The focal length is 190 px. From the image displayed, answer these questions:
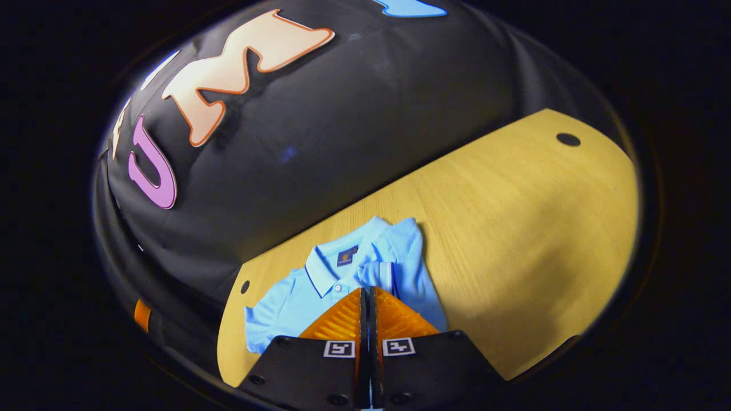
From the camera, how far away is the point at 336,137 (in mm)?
283

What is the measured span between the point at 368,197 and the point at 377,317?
0.297 meters

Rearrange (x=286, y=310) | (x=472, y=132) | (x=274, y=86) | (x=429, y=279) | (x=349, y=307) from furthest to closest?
(x=472, y=132), (x=286, y=310), (x=274, y=86), (x=429, y=279), (x=349, y=307)

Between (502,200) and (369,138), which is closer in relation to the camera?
(502,200)

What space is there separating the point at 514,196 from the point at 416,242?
153 mm

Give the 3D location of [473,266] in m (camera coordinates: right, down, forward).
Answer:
(0.114, 0.068, 0.162)

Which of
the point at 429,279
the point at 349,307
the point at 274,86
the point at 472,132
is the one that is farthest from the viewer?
the point at 472,132

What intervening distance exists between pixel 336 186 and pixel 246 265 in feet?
1.463

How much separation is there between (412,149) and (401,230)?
185 mm

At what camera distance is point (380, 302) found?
11.8cm

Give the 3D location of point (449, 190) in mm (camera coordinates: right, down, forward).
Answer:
(131, -35, 263)

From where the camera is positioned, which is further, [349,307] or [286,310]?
[286,310]

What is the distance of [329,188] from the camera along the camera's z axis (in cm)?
34.9

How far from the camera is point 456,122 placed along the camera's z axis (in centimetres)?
28.0

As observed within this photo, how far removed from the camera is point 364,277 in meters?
0.186

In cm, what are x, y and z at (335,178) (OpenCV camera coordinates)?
(-5.7, -6.8, 33.6)

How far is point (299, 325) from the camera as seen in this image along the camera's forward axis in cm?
21.3

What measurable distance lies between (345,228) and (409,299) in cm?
20.9

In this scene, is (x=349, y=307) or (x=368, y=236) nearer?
(x=349, y=307)

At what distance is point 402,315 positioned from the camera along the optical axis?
0.319 ft

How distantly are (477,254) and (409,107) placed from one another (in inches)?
10.73

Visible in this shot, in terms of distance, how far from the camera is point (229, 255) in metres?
0.418

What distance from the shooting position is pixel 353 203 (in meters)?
0.384
